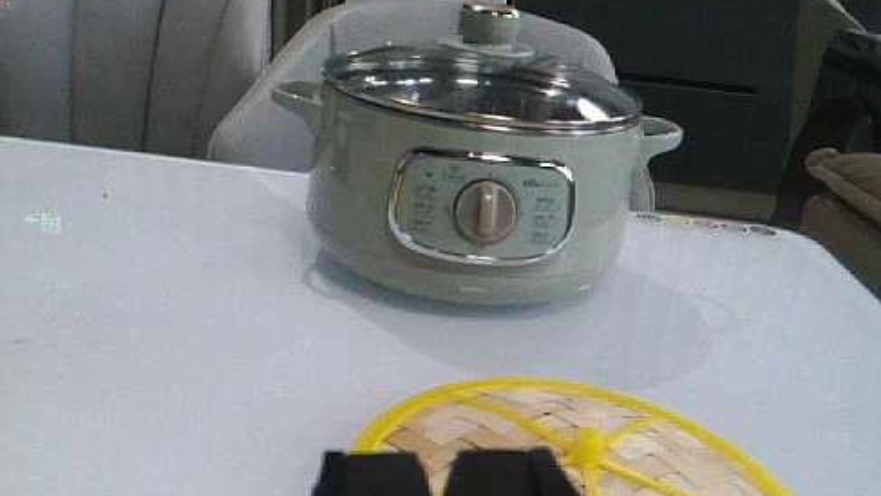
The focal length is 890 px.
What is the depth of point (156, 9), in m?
1.522
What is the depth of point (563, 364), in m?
0.574
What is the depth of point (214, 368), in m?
0.522
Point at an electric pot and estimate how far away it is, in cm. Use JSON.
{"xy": [480, 171], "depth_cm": 56.3}
